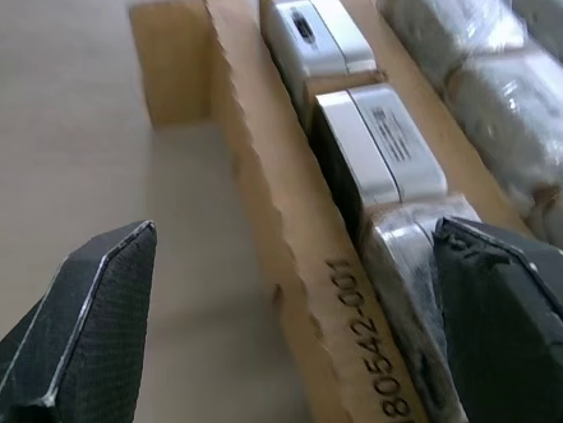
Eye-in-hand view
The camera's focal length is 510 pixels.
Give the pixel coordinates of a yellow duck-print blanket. There isn't a yellow duck-print blanket in this view.
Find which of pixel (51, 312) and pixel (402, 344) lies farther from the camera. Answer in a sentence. The farther one is pixel (402, 344).
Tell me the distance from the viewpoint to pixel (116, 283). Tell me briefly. 76 millimeters.
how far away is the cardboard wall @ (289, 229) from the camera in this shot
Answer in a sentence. It's roughly 126 millimeters from the lens.
